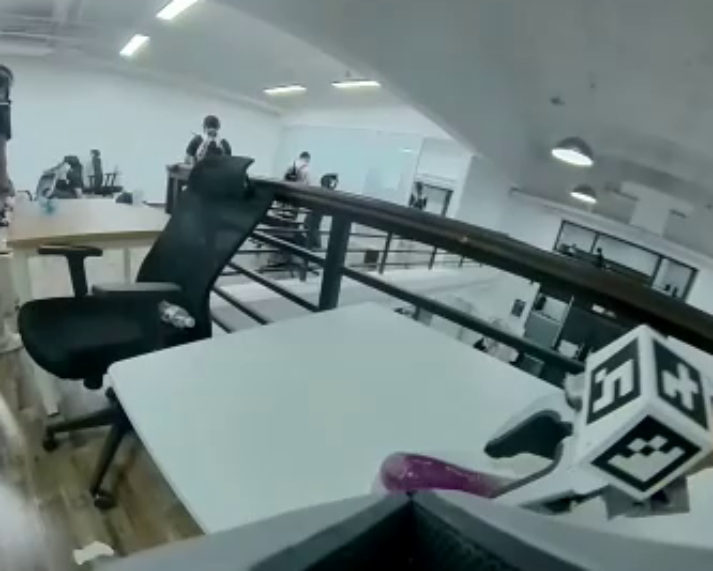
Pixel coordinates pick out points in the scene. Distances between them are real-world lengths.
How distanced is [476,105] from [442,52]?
117.3 centimetres

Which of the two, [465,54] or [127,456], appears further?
[465,54]

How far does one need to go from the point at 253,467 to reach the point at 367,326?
439 mm

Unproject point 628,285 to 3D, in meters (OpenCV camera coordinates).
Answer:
(0.577, -0.021, 0.553)

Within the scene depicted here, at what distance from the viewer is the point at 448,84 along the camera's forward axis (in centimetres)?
350.6

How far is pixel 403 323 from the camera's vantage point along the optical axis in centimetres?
75.3

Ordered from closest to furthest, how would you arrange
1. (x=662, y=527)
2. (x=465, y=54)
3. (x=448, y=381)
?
(x=662, y=527), (x=448, y=381), (x=465, y=54)

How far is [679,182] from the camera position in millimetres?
4318

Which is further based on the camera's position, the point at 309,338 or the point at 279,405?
the point at 309,338

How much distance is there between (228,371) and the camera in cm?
45.2

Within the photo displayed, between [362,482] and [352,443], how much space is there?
0.061 m

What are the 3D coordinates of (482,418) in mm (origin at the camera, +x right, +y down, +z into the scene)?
(190, 201, 438)

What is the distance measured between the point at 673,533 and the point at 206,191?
164.0 centimetres

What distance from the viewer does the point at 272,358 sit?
1.669 ft

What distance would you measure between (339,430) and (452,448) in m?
0.148

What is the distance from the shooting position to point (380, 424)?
1.284ft

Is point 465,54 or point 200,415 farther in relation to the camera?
point 465,54

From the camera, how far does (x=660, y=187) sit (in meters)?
4.573

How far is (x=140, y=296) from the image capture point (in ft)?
2.594

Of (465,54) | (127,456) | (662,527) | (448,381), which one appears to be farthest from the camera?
(465,54)

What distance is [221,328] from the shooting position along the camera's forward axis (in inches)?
66.72

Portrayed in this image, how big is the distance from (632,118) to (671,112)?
0.629 m

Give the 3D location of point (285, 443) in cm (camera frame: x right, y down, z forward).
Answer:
(-8.4, 17.5, 33.6)
